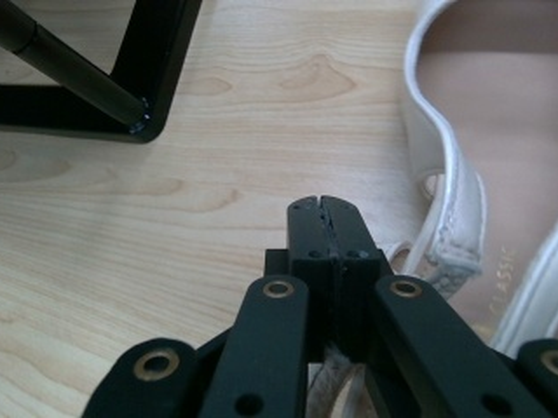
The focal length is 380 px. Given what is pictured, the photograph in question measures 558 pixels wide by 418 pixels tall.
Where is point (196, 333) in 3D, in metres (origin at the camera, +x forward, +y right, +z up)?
(0.176, -0.038, -0.058)

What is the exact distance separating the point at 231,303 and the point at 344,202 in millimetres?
82

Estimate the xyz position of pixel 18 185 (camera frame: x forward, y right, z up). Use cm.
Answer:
(24.5, -16.6, 1.5)

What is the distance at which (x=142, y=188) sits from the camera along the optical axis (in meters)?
0.208

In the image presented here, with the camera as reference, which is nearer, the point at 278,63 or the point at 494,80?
the point at 494,80

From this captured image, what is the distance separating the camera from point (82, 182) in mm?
225

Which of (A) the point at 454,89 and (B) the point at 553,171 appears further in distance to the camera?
(A) the point at 454,89

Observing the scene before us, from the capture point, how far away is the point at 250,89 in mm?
199

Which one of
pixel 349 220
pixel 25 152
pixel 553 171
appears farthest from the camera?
pixel 25 152

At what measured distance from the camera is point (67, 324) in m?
0.204

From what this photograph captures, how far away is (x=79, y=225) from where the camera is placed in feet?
0.716

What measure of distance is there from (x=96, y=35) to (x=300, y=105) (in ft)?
0.531

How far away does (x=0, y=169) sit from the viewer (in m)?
0.254

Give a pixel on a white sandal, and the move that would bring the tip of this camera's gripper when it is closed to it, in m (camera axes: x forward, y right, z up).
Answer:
(530,175), offset (0.031, 0.086, 0.020)

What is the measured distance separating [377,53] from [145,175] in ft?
0.446

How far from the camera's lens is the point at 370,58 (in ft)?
0.590

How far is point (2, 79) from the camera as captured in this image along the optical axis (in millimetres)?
278

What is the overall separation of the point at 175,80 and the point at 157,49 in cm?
1.9
